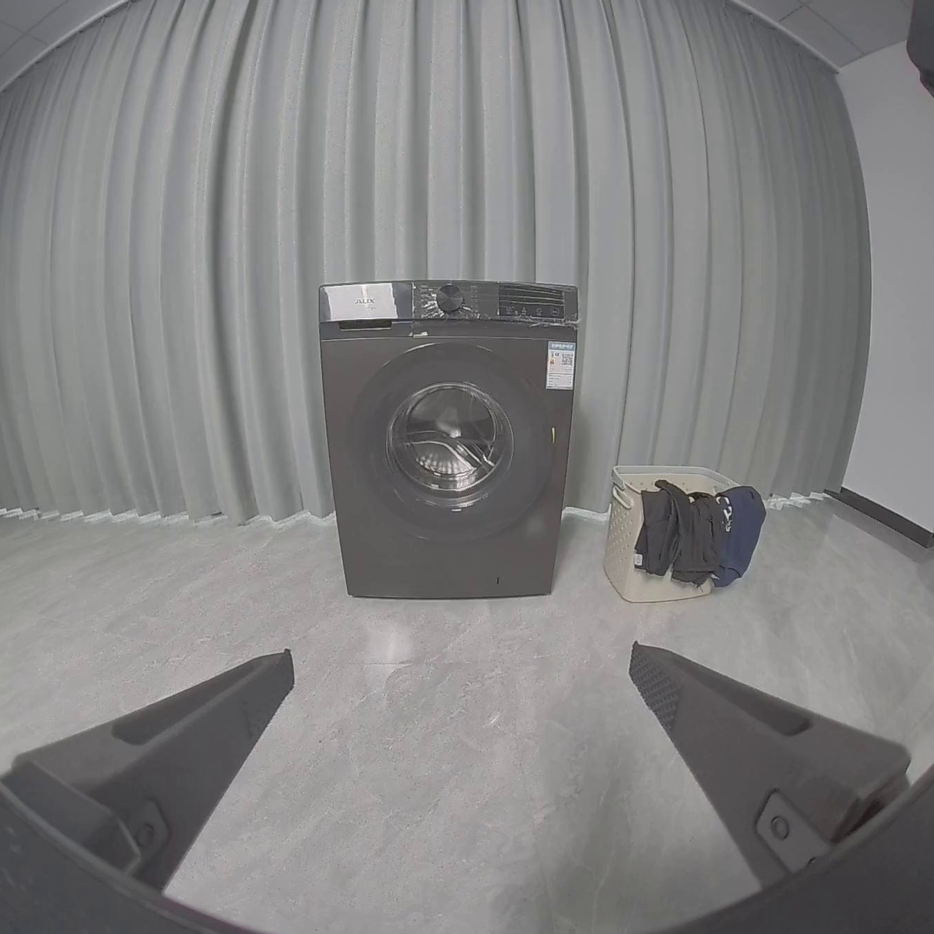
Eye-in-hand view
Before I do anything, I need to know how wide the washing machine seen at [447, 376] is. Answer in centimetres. about 57.7 centimetres
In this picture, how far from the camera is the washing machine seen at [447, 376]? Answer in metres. about 0.773 metres
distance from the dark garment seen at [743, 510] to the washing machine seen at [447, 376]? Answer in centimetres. about 85.1 centimetres
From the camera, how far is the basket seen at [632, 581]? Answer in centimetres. about 93.6 centimetres
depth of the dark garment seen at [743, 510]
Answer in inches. about 31.7 inches
